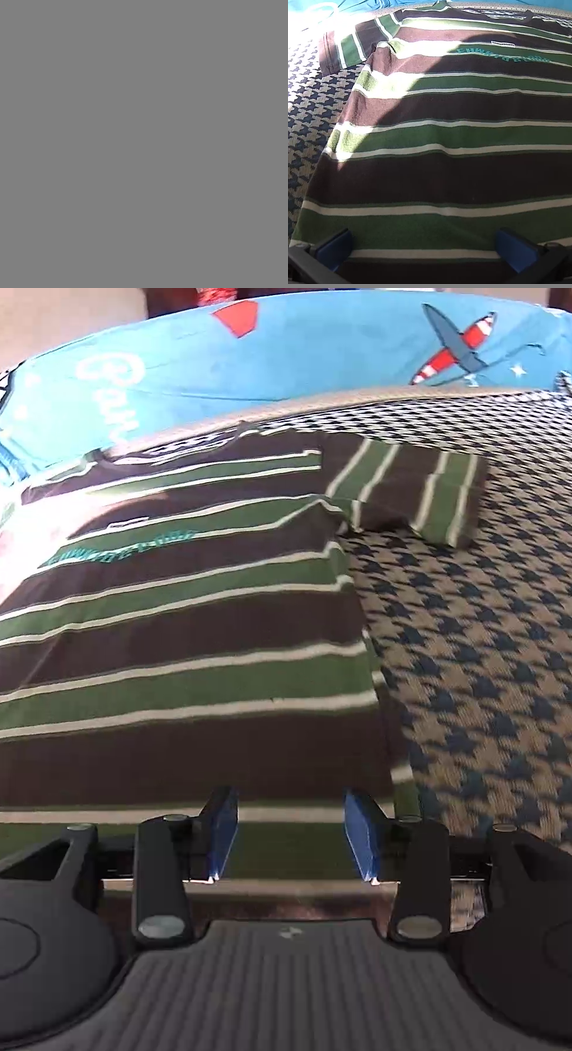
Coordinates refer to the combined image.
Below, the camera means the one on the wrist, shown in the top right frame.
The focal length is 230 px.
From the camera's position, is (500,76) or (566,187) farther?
(500,76)

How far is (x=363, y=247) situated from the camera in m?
0.136

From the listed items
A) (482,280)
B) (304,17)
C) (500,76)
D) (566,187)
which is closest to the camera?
(482,280)

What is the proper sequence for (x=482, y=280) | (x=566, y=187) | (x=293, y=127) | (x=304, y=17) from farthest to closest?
1. (x=304, y=17)
2. (x=293, y=127)
3. (x=566, y=187)
4. (x=482, y=280)

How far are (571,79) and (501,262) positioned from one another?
26.5 cm

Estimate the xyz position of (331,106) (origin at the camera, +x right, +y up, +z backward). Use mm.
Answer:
(-113, 45, -250)

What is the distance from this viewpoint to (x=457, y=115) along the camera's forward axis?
21.8 cm

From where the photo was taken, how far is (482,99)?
0.235 metres

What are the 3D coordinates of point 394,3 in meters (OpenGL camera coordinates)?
(-0.075, 0.305, -0.434)

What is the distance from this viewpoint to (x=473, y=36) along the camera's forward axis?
1.100ft

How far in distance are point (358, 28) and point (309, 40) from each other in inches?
4.16

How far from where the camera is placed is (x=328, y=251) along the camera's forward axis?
101 millimetres

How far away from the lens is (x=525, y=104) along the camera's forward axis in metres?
0.227

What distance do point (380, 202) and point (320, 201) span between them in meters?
0.048

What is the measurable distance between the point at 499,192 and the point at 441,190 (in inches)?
1.69

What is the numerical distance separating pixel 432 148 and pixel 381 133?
0.168 feet

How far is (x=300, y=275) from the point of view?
0.071m

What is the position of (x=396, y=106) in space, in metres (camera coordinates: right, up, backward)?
(-0.034, 0.038, -0.235)

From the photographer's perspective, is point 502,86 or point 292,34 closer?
point 502,86

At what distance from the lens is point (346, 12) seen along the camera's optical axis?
1.384 ft

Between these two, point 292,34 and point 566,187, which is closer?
point 566,187

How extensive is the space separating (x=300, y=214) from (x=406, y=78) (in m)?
0.188

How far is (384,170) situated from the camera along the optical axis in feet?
0.579
